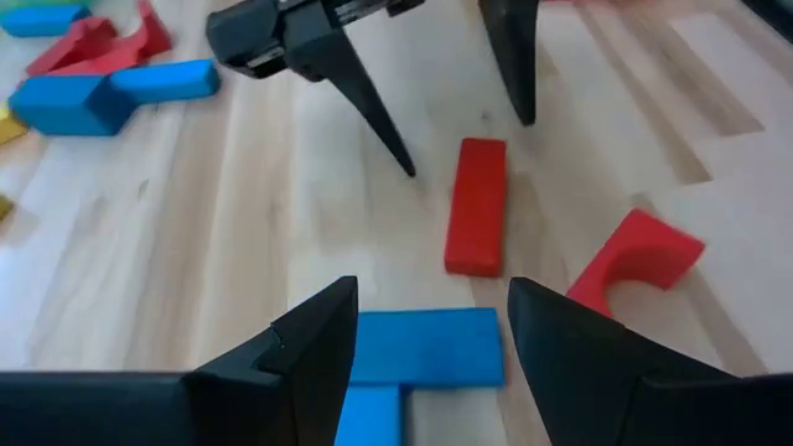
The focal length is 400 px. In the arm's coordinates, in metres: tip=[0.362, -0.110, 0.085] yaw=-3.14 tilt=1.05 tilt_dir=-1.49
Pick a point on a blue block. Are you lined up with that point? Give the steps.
Blue block: pixel (421, 347)
Where the gripper would land if lowered vertically: (446, 371)
Error right in the image ≈ -0.009 m
Error up in the image ≈ 0.010 m
Image right, in the arm's axes = (cos(yaw), sin(yaw)) = (cos(-3.14), sin(-3.14)) = (-1.000, -0.002)
Image up, in the arm's axes = (-sin(yaw), cos(yaw)) = (0.002, -1.000)
Move = error right · image right + error up · image up = -0.009 · (-1.000, -0.002) + 0.010 · (0.002, -1.000) = (0.009, -0.010) m
Goal = tip + move = (0.362, -0.110) + (0.009, -0.010) = (0.371, -0.120) m
Length of the move = √(0.009² + (-0.010)²) = 0.013 m
Lined up (within 0.02 m)? 0.013 < 0.02, so yes
